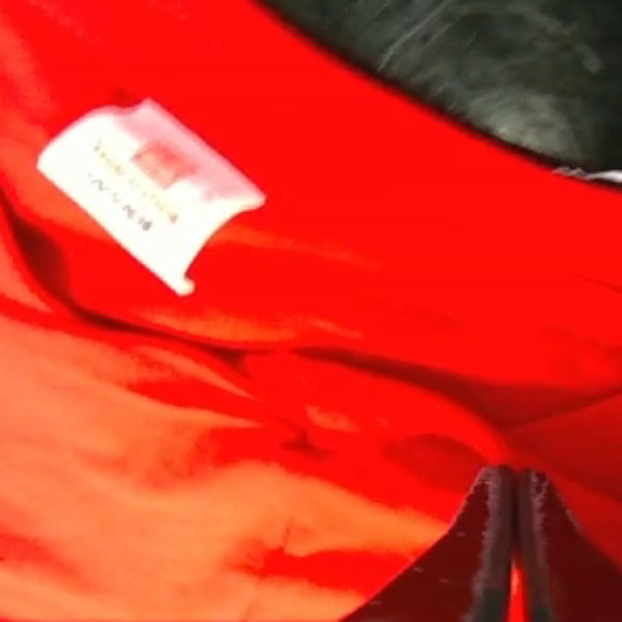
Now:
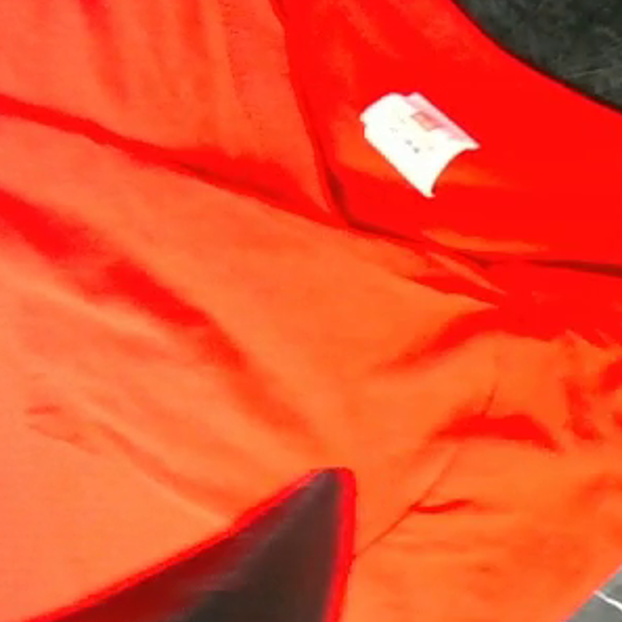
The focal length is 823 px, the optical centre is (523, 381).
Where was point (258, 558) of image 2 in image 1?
on the gripper
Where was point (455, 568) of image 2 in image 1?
out of view
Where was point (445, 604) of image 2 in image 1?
out of view
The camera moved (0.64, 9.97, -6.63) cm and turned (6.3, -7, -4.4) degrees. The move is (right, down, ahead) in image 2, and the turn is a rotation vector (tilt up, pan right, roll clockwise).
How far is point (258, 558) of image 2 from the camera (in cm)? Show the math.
Same point in image 1: it moves with the camera, so can't triangulate
Depth ~ 10.0 cm
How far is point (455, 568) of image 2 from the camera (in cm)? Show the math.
Same point in image 1: out of view, so can't triangulate
Depth ~ 33.1 cm
